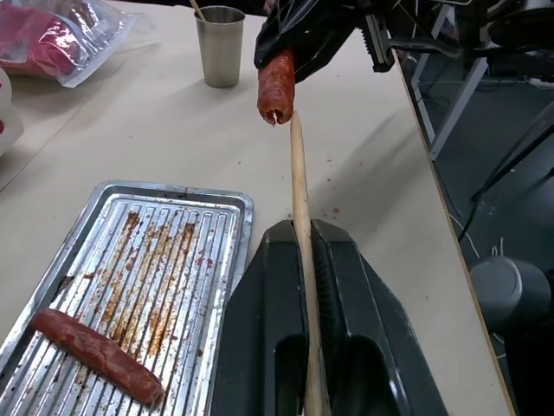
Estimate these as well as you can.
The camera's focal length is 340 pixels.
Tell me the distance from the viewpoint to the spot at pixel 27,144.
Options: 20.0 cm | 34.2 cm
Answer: 34.2 cm
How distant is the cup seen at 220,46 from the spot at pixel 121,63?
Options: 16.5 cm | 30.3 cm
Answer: 16.5 cm
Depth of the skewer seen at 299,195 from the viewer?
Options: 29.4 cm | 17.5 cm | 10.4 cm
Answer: 10.4 cm
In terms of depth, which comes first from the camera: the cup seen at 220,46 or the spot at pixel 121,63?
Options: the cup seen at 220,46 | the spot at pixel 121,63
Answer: the cup seen at 220,46
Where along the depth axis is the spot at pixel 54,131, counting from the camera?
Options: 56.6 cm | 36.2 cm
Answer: 36.2 cm
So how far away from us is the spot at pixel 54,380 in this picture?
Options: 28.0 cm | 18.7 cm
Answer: 18.7 cm
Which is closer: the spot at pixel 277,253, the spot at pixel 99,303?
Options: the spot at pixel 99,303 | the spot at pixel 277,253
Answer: the spot at pixel 277,253
